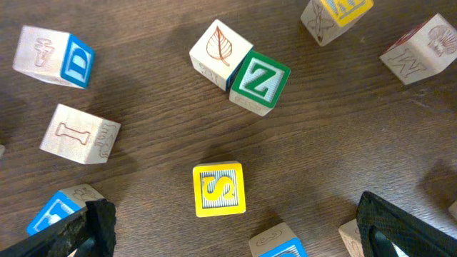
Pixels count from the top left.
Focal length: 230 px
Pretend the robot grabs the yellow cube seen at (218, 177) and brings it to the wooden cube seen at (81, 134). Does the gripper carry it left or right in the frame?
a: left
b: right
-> a
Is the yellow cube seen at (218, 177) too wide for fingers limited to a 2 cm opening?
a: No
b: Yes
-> b
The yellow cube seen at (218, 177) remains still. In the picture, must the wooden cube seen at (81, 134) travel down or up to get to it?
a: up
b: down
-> b
